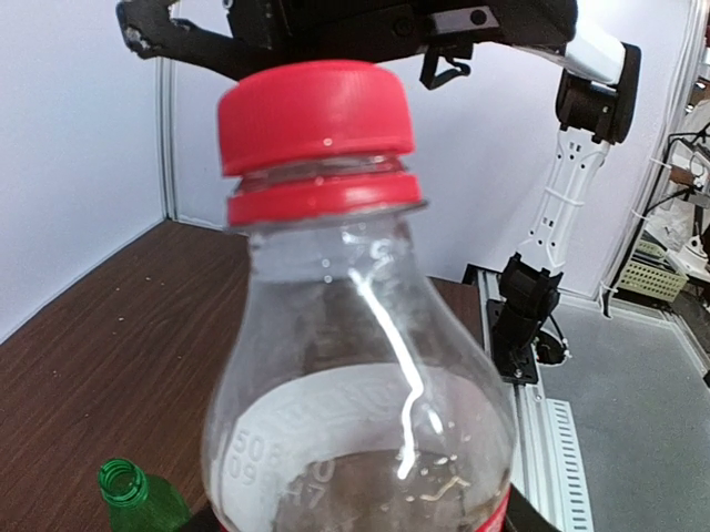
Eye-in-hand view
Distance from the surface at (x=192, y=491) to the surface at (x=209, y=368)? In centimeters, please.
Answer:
Around 17.2 centimeters.
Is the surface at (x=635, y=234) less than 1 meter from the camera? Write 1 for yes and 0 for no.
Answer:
1
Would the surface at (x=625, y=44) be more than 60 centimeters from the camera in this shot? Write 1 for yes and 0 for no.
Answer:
0
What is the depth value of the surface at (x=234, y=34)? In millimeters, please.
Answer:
About 117 millimeters.
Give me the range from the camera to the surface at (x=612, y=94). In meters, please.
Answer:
I'd say 0.330 meters.
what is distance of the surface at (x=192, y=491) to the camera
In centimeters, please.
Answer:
About 29.8 centimeters from the camera.
